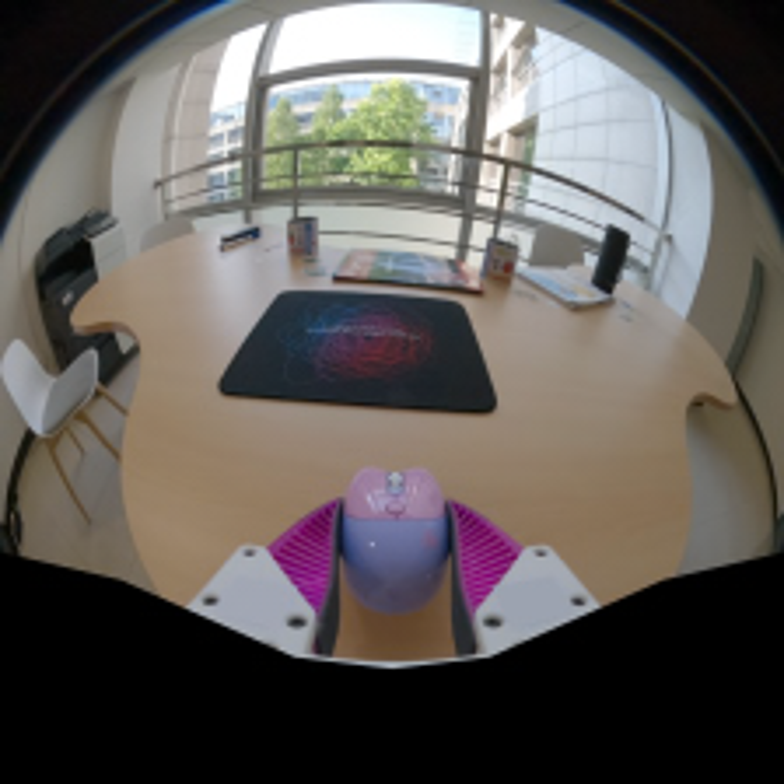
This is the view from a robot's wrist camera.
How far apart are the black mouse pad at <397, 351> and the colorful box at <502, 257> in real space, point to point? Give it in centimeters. 36.5 cm
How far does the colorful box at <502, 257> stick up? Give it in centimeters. 8.4 cm
